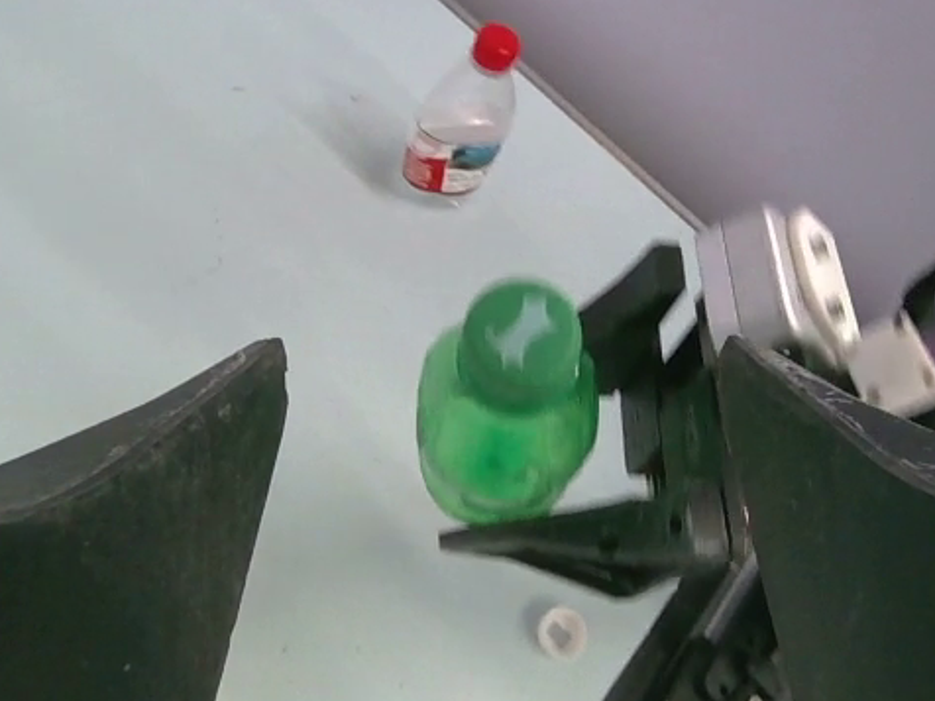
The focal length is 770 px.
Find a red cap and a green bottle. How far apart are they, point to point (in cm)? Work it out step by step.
Red cap: pixel (497, 46), depth ≈ 52.5 cm
Green bottle: pixel (507, 391), depth ≈ 18.9 cm
Offset in the image plane ≈ 18.3 cm
Depth offset = 52.5 - 18.9 = 33.6 cm
Total distance = √(offset in the image plane² + depth offset²) = √(18.3² + 33.6²) = 38.3 cm
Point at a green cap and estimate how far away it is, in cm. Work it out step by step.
Pixel: (519, 350)
Edge pixels: (511, 405), (531, 281)
Size in the image = √((531 - 511)² + (405 - 281)²) = 126 px
True size ≈ 3.2 cm
Depth = focal length · true size / size in the image = 770 · 3.2 / 126 = 19.6 cm
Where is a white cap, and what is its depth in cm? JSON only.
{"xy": [564, 631], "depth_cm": 49.5}
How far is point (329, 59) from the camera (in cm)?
70.0
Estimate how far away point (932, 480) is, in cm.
8.3
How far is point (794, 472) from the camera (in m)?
0.108
